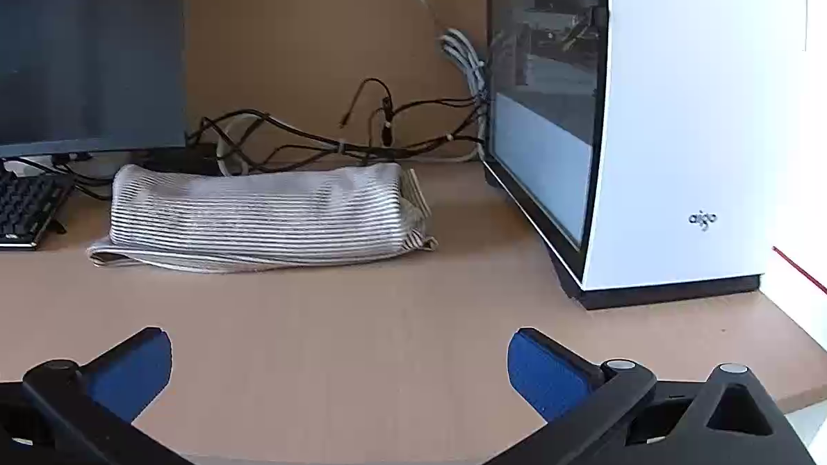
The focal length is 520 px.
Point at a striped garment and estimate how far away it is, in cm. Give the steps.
Pixel: (190, 223)
Endpoints: (111, 218), (428, 217)
Size in pixels = sqrt((428 - 111)**2 + (218 - 217)**2) = 317 px
Real size ~ 29.4 cm
Distance = focal length * real size / size in pixels = 520 * 29.4 / 317 = 48.2 cm
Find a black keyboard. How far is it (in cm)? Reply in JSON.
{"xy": [1, 207], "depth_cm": 51.7}
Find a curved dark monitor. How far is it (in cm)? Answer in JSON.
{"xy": [5, 16], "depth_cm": 49.7}
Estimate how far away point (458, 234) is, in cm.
50.7
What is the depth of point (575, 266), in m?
0.37
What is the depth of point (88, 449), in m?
0.06
